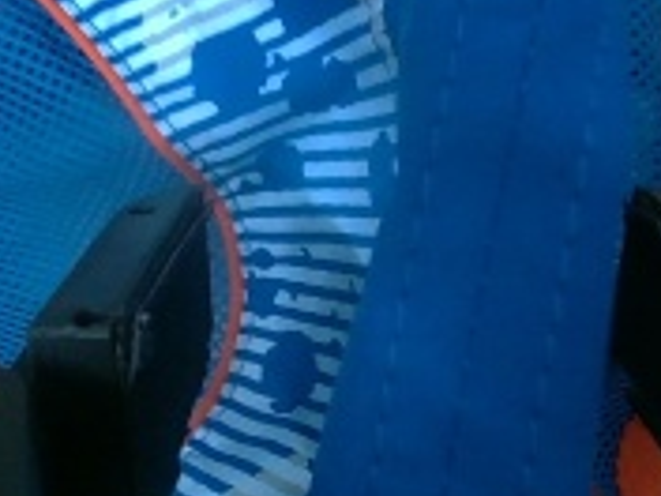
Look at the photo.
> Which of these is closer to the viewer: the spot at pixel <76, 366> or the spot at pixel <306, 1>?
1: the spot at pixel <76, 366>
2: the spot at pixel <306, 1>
1
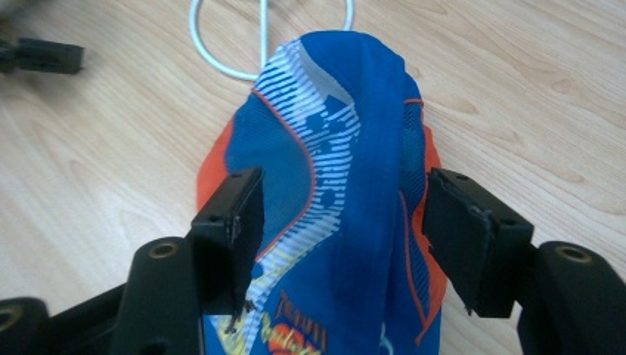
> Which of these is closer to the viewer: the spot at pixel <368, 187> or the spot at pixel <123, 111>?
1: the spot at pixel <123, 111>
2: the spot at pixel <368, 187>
2
